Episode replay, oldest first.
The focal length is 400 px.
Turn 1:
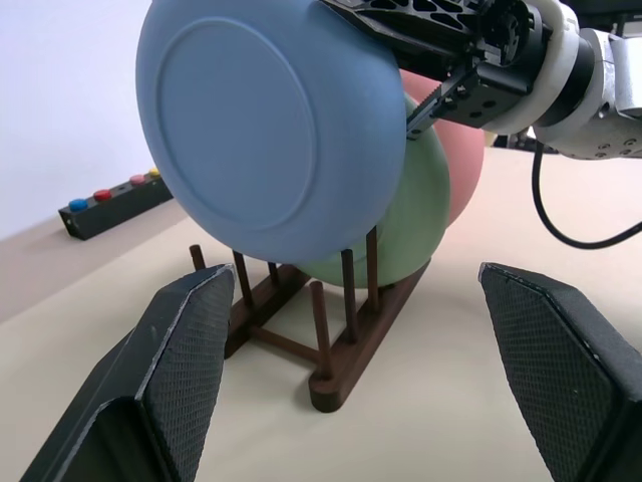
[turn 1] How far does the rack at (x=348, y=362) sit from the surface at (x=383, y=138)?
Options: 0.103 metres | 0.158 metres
0.158 metres
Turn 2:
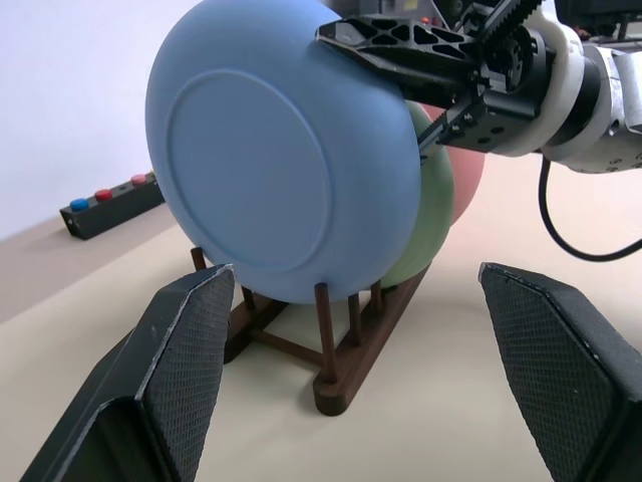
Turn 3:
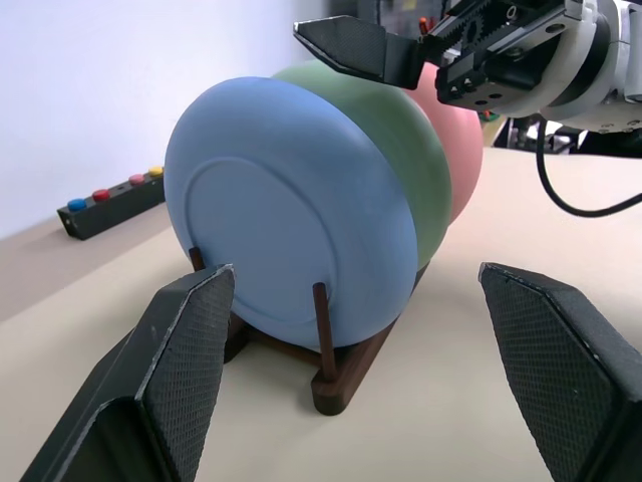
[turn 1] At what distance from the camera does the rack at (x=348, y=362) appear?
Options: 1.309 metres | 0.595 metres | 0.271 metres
0.271 metres
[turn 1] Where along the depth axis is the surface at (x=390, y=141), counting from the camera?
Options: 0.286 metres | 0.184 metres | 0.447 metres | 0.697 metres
0.184 metres
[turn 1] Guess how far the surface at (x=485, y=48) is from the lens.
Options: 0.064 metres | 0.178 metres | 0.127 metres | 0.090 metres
0.178 metres
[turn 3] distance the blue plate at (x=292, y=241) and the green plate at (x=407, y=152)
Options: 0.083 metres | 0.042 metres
0.083 metres
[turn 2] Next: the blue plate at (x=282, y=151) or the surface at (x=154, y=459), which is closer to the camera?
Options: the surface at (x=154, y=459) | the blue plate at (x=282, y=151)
the surface at (x=154, y=459)
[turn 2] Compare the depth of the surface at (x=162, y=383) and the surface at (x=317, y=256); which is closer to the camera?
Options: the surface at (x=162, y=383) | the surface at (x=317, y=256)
the surface at (x=162, y=383)
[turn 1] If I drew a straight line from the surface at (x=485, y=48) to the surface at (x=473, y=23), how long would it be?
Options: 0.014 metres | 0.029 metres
0.014 metres
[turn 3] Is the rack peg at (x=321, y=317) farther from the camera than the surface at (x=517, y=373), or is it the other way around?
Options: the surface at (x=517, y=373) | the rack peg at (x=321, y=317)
the rack peg at (x=321, y=317)
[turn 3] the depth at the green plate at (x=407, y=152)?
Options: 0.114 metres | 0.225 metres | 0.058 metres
0.225 metres
